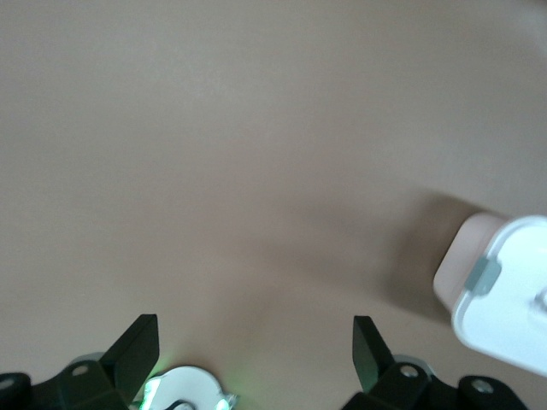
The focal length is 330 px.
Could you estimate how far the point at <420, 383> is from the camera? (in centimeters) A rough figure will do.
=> 10 cm.
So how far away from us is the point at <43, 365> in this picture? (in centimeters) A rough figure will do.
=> 73 cm.
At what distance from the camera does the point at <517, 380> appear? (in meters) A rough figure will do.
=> 0.74 m.
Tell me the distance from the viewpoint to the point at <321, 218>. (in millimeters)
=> 658 mm.
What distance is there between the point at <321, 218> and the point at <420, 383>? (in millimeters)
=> 563 mm.
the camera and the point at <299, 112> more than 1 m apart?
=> No.
